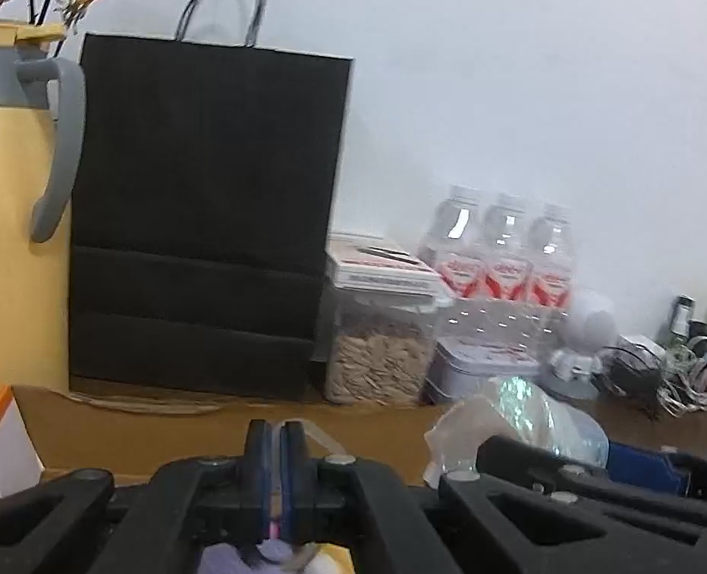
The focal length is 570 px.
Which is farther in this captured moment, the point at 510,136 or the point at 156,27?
the point at 510,136

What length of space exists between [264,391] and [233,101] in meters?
0.275

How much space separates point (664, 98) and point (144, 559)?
0.833 meters

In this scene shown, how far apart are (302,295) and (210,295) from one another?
8.5 centimetres

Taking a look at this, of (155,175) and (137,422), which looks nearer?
(137,422)

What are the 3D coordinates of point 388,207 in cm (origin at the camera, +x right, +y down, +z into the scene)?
(4.0, -9.1, 64.3)

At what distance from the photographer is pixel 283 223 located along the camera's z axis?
506 mm

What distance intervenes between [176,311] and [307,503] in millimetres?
442

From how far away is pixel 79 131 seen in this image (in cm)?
32.4

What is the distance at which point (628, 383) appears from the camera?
689 millimetres

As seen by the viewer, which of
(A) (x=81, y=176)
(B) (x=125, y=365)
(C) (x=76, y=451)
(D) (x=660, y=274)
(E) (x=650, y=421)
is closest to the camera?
(C) (x=76, y=451)

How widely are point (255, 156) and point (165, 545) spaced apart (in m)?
0.453

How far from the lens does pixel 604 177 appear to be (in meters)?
0.690

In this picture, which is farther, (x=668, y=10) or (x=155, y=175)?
(x=668, y=10)

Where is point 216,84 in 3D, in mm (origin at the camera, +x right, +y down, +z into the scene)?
(-119, -182, 474)

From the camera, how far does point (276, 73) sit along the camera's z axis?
0.476 metres

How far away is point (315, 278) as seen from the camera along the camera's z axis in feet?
1.712

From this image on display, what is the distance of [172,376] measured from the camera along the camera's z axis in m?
0.520

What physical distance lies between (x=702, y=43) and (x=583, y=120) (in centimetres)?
28.0

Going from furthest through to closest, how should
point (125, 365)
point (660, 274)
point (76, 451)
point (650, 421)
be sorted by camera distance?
point (660, 274) > point (650, 421) > point (125, 365) > point (76, 451)

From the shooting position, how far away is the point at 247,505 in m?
0.091

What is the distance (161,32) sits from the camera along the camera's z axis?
0.540m

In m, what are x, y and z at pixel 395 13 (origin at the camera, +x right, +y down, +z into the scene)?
(0.055, -0.308, 0.587)
